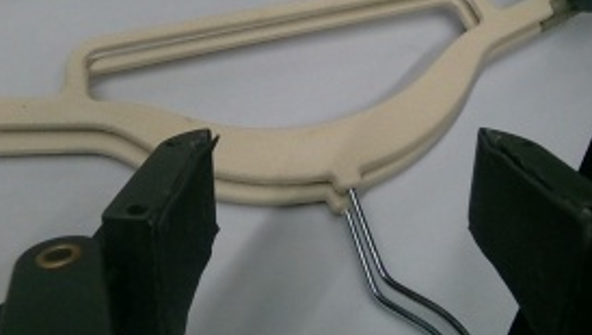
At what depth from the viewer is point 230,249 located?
13.7cm

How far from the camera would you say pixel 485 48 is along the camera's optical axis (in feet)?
0.556

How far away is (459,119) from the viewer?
6.46 inches

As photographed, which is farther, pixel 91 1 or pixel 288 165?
pixel 91 1

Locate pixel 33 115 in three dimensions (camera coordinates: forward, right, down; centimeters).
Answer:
(14.2, -8.0, -1.6)

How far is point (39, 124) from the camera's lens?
0.464 feet

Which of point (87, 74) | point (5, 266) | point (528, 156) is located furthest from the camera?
point (87, 74)

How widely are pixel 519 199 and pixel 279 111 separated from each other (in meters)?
0.093

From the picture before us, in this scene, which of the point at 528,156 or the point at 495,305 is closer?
the point at 528,156

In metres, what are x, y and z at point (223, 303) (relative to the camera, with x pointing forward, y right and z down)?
(0.131, -0.020, 0.037)

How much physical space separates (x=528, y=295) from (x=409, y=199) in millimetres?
69

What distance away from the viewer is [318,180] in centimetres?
14.5

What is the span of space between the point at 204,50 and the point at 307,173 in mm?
62

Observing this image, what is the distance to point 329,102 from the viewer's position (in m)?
0.163

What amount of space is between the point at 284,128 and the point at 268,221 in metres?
0.030

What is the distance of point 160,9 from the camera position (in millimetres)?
176

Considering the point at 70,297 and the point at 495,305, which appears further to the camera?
the point at 495,305

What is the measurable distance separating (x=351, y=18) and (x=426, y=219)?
0.083 meters

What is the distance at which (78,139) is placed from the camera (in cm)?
14.5

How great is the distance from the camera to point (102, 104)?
0.477 ft

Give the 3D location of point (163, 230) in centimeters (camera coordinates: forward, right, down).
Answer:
(7.0, -1.9, 0.9)

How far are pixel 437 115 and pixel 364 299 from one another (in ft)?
0.216

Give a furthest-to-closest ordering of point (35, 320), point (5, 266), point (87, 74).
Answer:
point (87, 74) > point (5, 266) > point (35, 320)
